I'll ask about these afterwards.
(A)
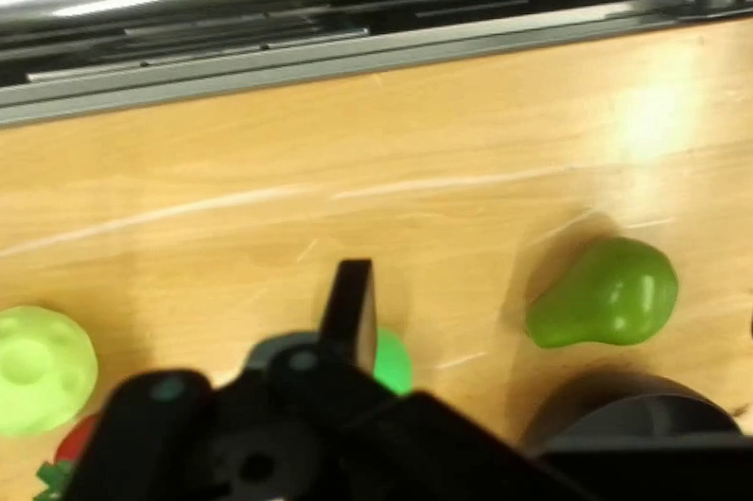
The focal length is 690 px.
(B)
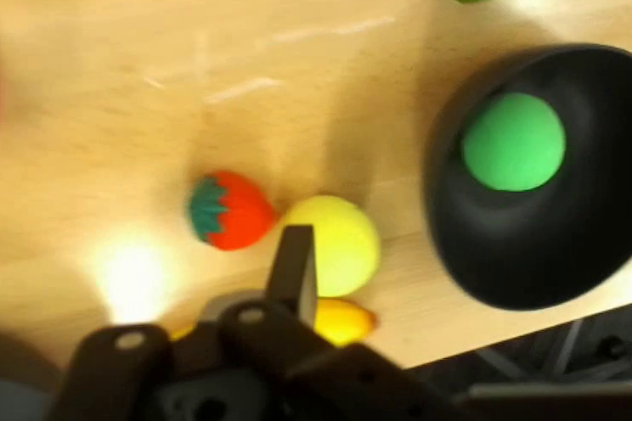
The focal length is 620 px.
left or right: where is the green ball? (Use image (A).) left
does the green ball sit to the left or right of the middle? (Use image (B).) right
